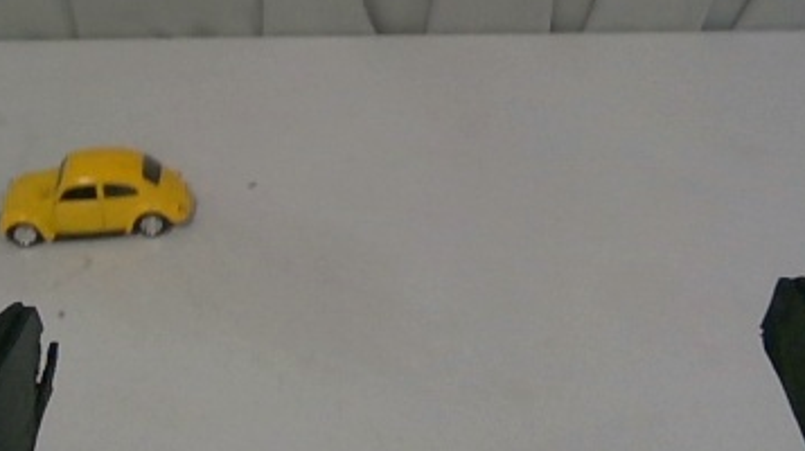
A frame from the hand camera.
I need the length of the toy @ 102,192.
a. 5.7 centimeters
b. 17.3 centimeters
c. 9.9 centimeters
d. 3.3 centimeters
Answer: c.
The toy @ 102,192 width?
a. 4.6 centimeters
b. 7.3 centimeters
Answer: a.
